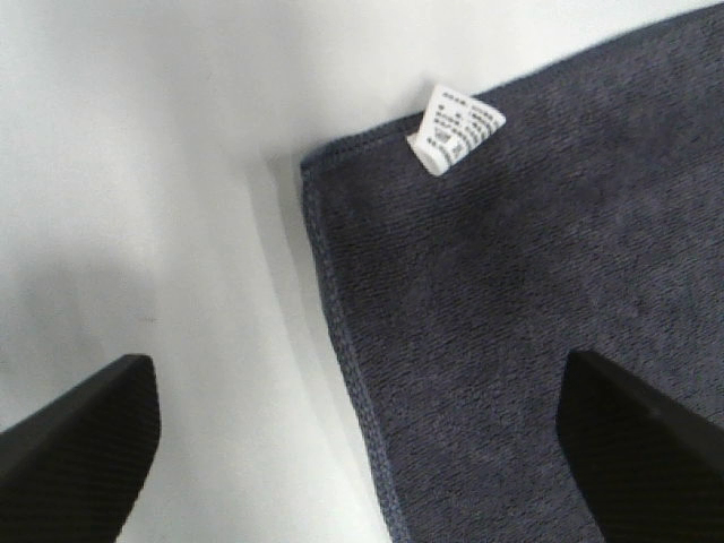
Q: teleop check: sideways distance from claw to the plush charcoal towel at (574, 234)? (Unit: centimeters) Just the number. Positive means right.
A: 6.9
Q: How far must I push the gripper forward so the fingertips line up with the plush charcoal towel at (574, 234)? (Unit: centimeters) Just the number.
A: 6.5
